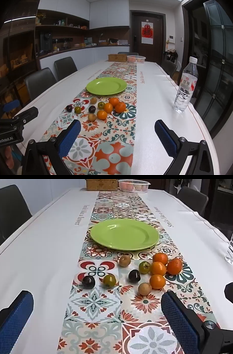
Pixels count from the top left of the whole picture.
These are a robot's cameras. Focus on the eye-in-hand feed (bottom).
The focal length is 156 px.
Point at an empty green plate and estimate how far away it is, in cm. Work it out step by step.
Position in the image: (124, 234)
Opposite edges: (90, 233), (159, 235)
Apparent size = √((159 - 90)² + (235 - 233)²) = 69 px
Real size ≈ 22.0 cm
Distance from the camera = focal length × real size / apparent size = 156 × 22.0 / 69 = 49.7 cm
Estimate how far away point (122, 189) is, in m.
1.175
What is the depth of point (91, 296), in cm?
29.5
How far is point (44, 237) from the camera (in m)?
0.517
